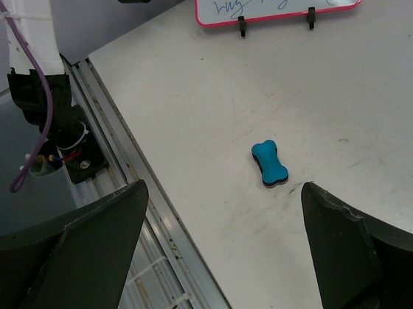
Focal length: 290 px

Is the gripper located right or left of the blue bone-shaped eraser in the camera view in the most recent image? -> left
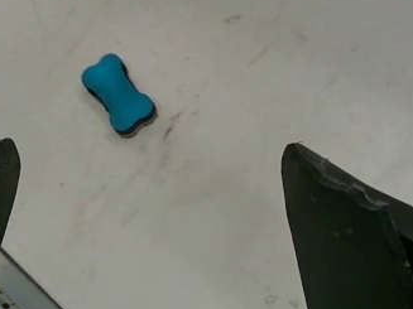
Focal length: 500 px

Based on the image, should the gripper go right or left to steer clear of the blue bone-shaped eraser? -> right
